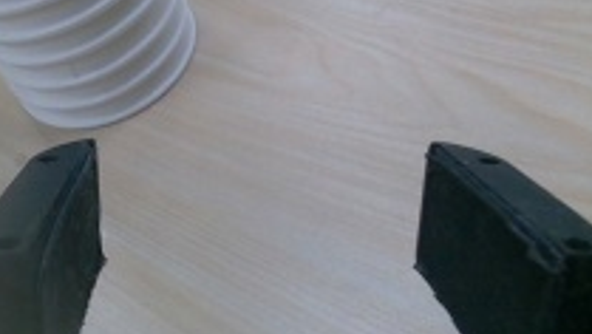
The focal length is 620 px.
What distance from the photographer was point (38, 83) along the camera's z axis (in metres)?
0.23

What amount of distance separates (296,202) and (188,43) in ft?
0.30

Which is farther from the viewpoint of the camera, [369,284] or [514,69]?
[514,69]

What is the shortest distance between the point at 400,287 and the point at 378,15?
121 millimetres

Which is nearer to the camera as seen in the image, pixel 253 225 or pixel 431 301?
pixel 431 301

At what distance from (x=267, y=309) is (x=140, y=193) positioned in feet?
0.22

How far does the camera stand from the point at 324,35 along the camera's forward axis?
0.26 metres

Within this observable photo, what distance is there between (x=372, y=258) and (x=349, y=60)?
0.09 meters

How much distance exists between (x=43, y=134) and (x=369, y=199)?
5.50 inches

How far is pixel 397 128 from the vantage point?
225 millimetres

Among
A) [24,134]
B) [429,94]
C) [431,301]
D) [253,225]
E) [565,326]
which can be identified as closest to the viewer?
[565,326]

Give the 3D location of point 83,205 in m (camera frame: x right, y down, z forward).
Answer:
(-0.032, 0.006, 0.090)

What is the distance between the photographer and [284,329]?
18.7 cm

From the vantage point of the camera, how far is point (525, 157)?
8.29 inches

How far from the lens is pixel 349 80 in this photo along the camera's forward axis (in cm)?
24.2

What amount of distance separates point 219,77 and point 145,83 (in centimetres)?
3.1

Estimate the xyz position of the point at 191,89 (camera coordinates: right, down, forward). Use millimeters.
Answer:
(-44, -32, 253)

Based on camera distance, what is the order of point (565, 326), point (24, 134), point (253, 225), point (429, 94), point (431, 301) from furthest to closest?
point (24, 134), point (429, 94), point (253, 225), point (431, 301), point (565, 326)

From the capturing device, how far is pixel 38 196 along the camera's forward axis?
0.08 m

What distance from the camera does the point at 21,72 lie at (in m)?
0.23

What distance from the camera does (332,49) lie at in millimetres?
253

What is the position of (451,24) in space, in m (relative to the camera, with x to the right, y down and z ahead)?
(0.060, -0.056, 0.251)

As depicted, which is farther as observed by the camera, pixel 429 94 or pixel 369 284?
pixel 429 94
